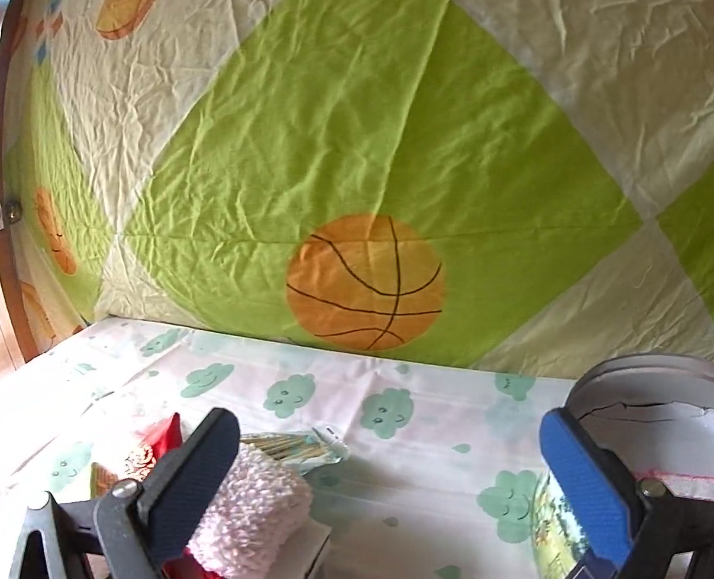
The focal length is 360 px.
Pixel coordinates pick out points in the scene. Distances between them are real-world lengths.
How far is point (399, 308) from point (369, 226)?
82mm

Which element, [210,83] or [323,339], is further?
[323,339]

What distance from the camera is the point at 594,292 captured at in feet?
0.917

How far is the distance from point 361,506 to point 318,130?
0.916 feet

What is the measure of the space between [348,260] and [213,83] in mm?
216

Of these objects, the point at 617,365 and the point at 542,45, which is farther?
the point at 617,365

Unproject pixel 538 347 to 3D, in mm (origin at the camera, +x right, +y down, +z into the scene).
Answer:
(178, 56, 321)

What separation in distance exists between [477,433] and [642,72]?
33.1 centimetres

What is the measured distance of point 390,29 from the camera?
0.229 m

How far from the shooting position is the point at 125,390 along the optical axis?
0.316m

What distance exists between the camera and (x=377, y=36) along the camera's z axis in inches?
9.21

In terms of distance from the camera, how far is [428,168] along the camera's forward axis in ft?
0.856

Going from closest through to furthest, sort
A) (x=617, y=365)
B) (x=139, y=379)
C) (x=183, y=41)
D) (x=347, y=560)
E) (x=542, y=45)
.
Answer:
(x=347, y=560)
(x=542, y=45)
(x=617, y=365)
(x=183, y=41)
(x=139, y=379)

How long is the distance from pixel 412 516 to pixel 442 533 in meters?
0.023

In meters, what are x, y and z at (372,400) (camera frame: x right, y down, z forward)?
(0.013, 0.099, 0.312)

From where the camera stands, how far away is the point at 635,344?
287mm

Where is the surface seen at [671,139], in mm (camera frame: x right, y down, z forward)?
(253, -131, 193)

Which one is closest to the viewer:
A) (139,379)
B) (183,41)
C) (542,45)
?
(542,45)

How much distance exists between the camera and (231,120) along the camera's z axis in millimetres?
291

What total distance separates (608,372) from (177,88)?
47.6 centimetres

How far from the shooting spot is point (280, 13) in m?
0.244

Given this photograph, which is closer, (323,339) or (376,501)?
(376,501)

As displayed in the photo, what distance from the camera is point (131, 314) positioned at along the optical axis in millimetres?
476
